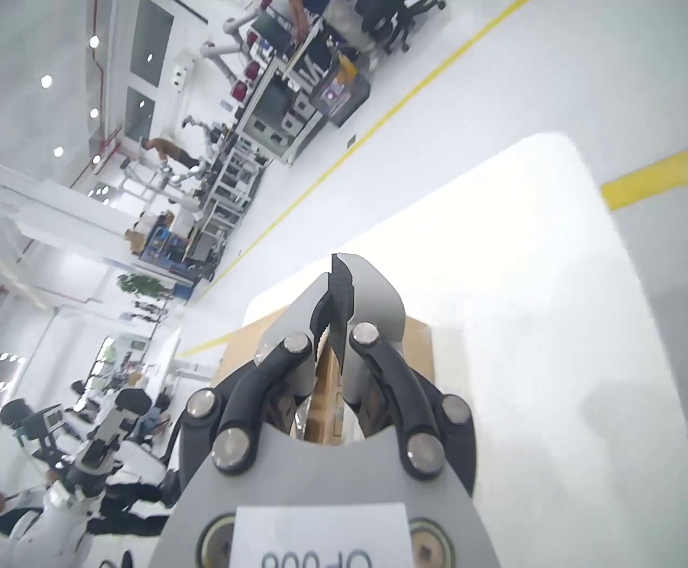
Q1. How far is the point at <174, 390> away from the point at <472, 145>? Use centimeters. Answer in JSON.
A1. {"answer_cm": 454.7}

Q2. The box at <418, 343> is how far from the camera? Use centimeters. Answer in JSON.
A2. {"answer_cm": 31.5}

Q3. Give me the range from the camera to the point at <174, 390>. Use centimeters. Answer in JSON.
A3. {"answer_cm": 364.8}

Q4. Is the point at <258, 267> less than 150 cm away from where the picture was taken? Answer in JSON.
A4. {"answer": false}

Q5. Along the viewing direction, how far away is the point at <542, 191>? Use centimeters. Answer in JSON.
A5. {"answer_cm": 28.2}

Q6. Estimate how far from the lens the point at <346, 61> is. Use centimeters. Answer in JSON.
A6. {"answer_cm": 247.6}

